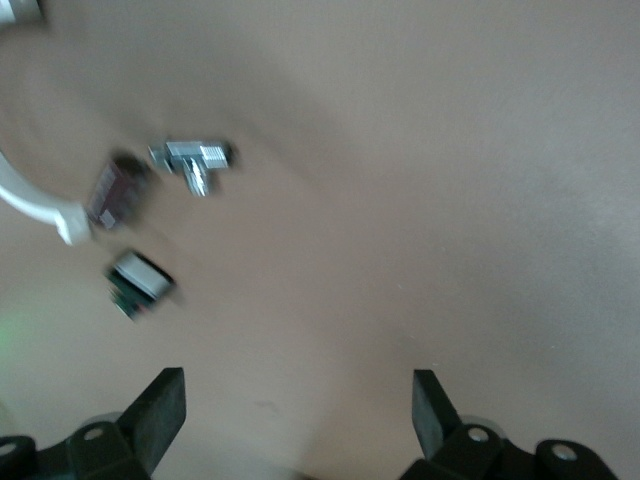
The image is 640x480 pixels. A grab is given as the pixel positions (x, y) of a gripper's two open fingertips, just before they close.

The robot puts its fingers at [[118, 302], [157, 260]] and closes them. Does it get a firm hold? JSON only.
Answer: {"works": true}

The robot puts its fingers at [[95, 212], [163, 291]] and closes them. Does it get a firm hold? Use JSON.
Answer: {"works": false, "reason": "finger_hits_object"}

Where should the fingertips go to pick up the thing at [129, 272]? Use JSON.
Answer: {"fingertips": [[106, 258], [173, 309]]}

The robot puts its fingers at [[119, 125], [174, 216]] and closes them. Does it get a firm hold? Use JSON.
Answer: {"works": false, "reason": "slips"}

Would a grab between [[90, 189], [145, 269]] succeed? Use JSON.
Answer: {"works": false, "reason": "blocked"}

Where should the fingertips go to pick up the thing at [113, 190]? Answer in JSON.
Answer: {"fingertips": [[97, 173], [149, 211]]}

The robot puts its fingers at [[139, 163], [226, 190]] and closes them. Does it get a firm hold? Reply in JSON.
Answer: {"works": false, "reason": "blocked"}

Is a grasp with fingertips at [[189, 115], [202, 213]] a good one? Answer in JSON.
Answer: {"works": true}

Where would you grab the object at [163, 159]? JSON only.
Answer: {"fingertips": [[192, 118], [202, 209]]}

